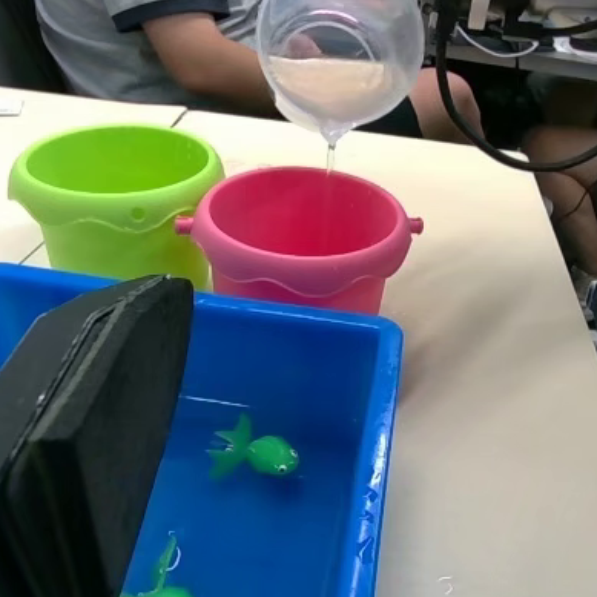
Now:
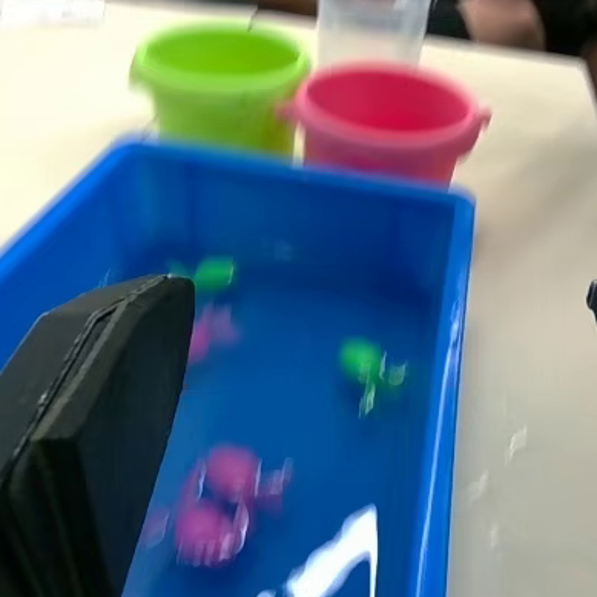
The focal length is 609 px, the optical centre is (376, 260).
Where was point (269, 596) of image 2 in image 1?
out of view
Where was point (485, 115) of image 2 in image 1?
[417, 226]
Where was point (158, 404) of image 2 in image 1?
on the gripper
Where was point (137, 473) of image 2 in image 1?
on the gripper
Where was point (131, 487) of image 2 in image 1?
on the gripper
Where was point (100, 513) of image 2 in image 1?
on the gripper
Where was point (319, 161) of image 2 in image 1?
[220, 286]
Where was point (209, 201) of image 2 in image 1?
hidden
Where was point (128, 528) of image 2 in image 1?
on the gripper
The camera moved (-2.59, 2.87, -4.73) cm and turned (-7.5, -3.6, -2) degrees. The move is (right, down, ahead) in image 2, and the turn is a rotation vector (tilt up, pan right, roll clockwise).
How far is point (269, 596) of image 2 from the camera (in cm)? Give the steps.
In image 1: out of view, so can't triangulate
Depth ≈ 21.1 cm
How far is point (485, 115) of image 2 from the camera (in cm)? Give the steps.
In image 1: (417, 226)
Lens distortion: small
With the camera's turn undone = (417, 226) rotated by (7.5, 3.6, 2) degrees = (459, 147)
Shift in y = 147 - 115 = 32 px
Pixels from centre = 147 - 260 = -113 px
Depth = (focal length × move down - pixels from centre × move ahead) / shift = (609 × 2.87 - (-113) × (-4.73)) / 32 = (1747.83 - 534.49) / 32 = 1213.34 / 32 = 37.9 cm
